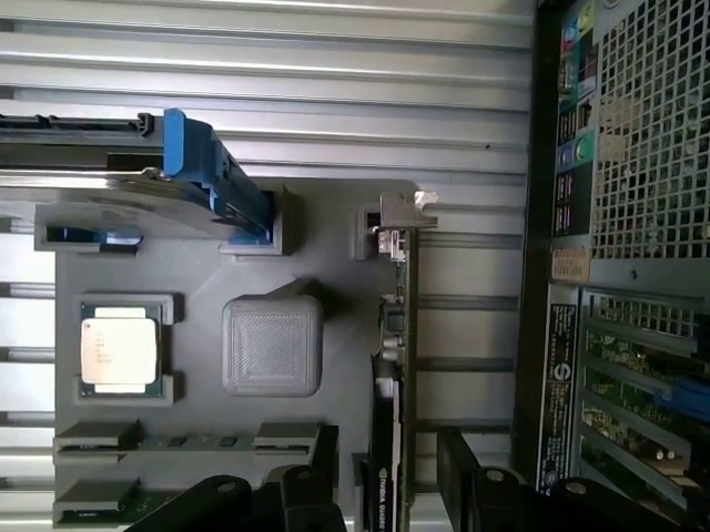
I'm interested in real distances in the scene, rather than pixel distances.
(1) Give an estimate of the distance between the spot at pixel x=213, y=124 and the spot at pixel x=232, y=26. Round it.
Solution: They're about 0.06 metres apart.
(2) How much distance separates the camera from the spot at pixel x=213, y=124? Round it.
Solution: The spot at pixel x=213, y=124 sits about 0.27 metres away.
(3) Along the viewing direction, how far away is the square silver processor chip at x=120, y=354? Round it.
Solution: I'd say 0.24 metres.
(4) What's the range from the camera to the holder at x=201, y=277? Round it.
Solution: It's about 0.26 metres away.
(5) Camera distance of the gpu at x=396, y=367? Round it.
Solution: Somewhere near 0.20 metres.
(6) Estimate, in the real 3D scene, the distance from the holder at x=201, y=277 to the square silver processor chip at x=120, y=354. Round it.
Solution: Approximately 0.06 metres.
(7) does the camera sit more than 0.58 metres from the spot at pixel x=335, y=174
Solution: no
